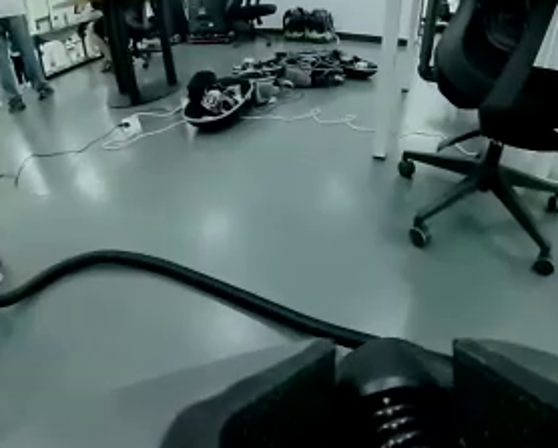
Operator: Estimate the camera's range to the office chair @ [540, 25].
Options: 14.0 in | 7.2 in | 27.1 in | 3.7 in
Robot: 14.0 in
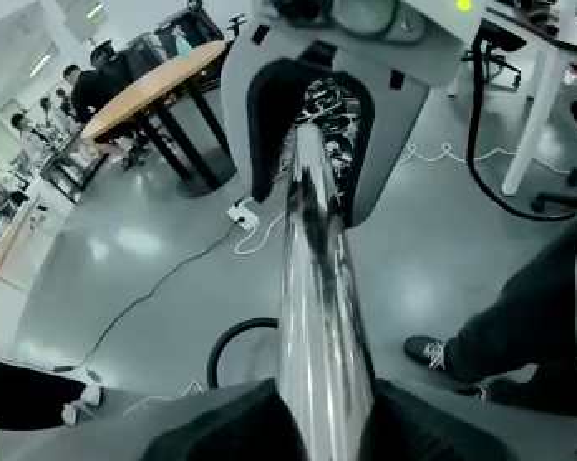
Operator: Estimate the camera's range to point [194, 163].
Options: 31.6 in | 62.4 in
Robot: 62.4 in
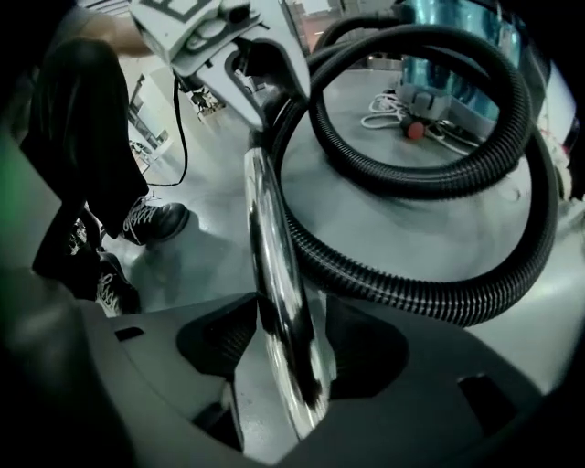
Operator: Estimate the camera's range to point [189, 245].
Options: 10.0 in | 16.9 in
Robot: 10.0 in
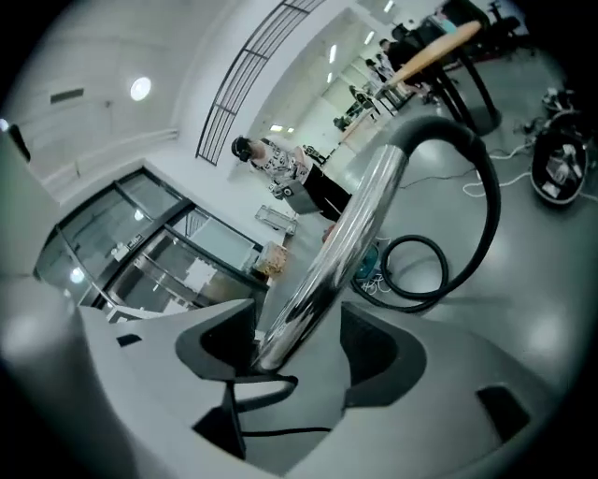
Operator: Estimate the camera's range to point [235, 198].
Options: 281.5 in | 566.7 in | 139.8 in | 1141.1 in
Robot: 139.8 in
